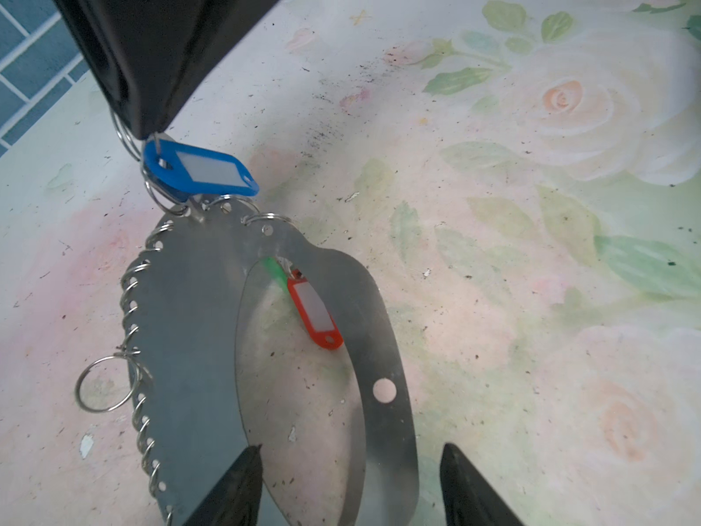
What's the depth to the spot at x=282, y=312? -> 7.4 in
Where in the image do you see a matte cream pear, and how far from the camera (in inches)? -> No matte cream pear visible
